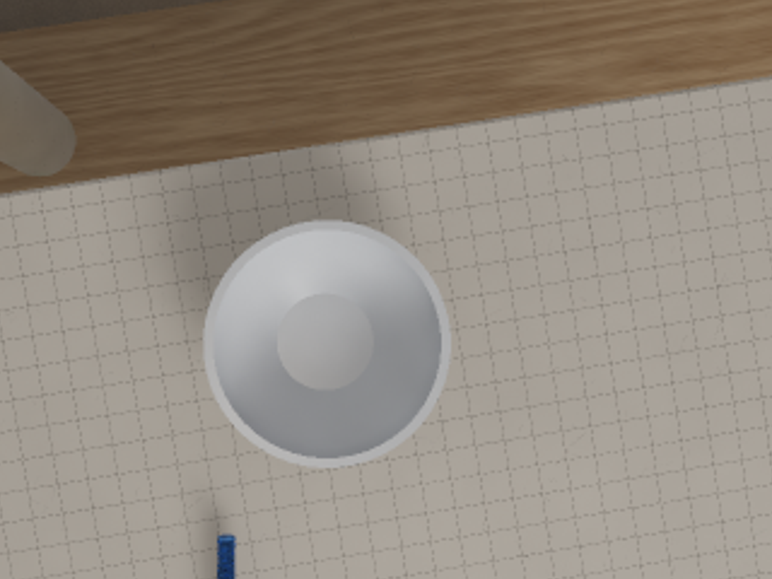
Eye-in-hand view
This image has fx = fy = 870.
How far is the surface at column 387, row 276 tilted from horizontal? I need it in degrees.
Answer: Approx. 48 deg.
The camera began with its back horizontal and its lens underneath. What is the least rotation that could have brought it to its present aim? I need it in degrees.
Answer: Approx. 6 deg.
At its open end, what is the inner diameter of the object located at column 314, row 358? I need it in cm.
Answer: Approx. 9 cm.
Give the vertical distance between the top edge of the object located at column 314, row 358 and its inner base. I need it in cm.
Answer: Approx. 3 cm.
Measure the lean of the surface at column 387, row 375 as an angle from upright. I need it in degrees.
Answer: Approx. 50 deg.
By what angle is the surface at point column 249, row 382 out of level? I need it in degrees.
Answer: Approx. 46 deg.
